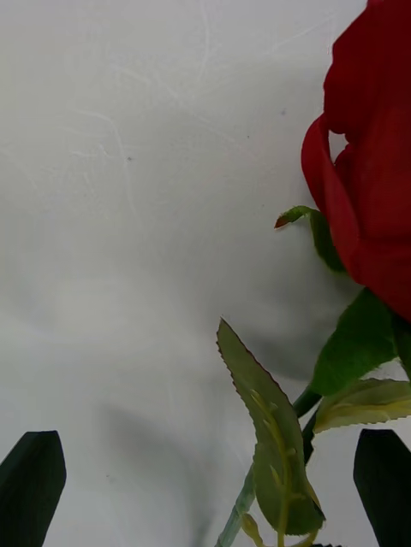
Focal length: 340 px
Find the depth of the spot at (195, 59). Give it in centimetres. roughly 9.6 centimetres
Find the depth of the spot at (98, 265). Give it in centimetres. roughly 11.8 centimetres
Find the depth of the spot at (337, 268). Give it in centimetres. roughly 10.9 centimetres
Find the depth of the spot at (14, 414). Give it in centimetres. roughly 14.3 centimetres
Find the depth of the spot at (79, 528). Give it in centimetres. roughly 16.0 centimetres
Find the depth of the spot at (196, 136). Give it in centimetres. roughly 10.2 centimetres
